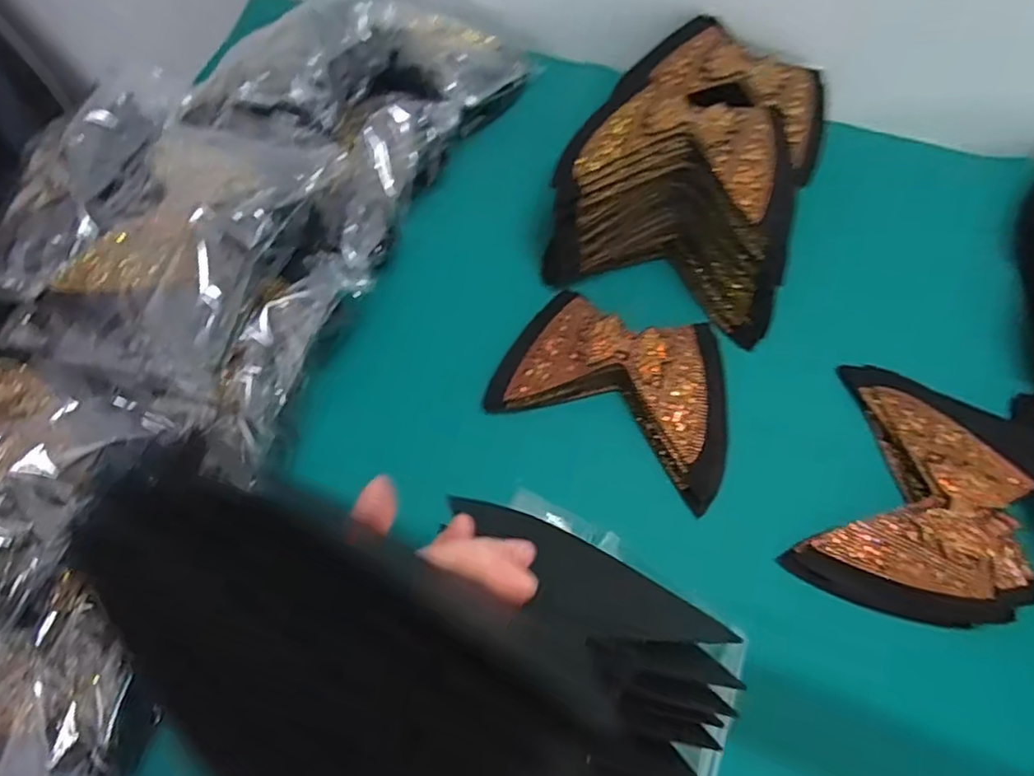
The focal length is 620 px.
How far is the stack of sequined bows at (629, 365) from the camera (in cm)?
58.7
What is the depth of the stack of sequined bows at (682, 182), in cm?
64.4
